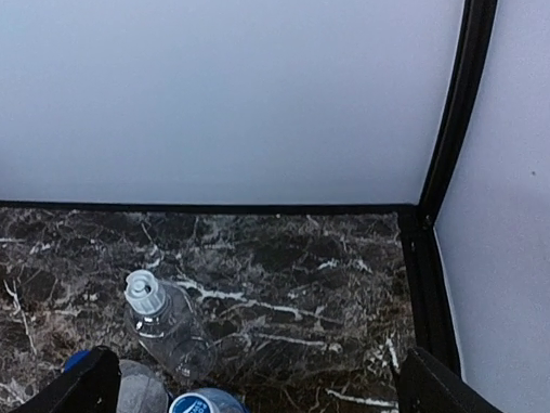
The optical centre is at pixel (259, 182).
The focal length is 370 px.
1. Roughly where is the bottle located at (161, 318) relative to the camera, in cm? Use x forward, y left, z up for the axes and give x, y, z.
(31.0, 8.6, -12.1)
